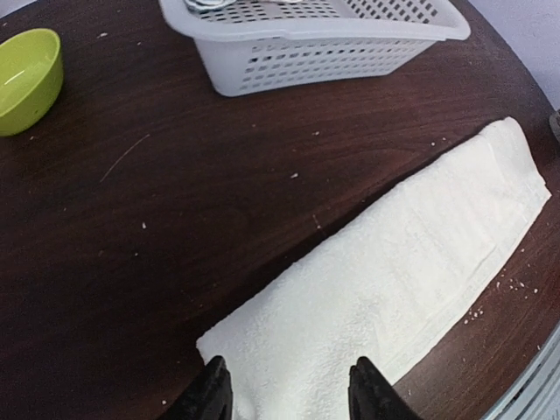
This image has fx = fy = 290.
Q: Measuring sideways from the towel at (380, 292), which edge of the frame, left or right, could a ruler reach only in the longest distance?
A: Left
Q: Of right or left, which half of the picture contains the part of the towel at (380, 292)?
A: Right
